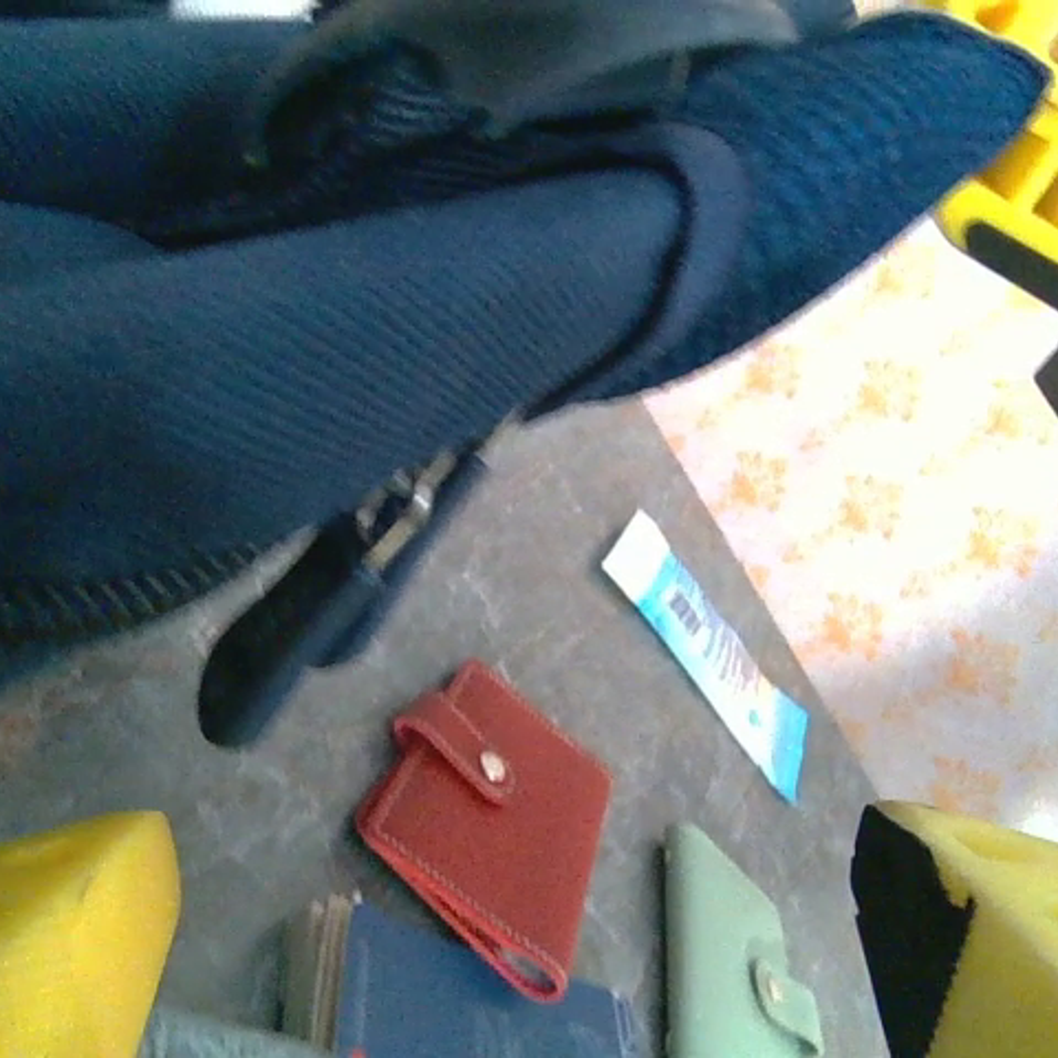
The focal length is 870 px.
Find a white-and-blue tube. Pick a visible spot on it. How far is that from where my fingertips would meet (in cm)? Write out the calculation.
Where the fingertips would meet: pixel (511, 851), depth ≈ 9.4 cm
White-and-blue tube: pixel (699, 651), depth ≈ 48.4 cm
Forward = object depth - fingertip depth = 48.4 - 9.4 = 39.0 cm
Right of the fingertips ≈ 11.0 cm
Down from the fingertips ≈ 3.2 cm
Straight-line distance = √(forward² + right² + down²) = √(39.0² + 11.0² + 3.2²) = 40.6 cm
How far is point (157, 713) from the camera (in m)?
0.230
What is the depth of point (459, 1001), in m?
0.235
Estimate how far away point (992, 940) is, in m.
0.066
